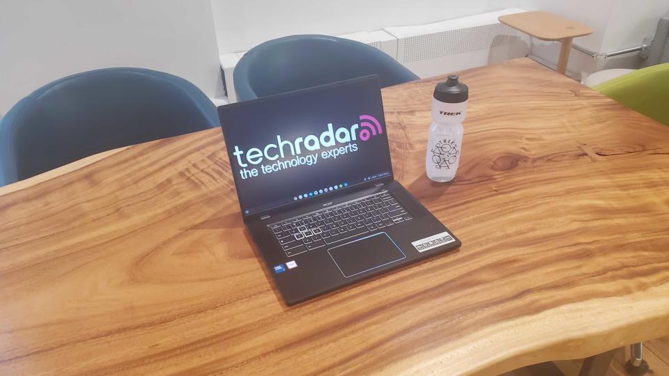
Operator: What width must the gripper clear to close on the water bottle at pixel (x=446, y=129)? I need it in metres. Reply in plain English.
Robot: The real-world width of the water bottle at pixel (x=446, y=129) is close to 0.06 m.
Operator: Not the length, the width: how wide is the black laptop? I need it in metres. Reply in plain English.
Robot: Edge to edge, the black laptop spans 0.31 m.
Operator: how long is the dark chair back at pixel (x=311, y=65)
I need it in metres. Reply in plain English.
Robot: A ruler laid along the dark chair back at pixel (x=311, y=65) would read about 0.56 m.
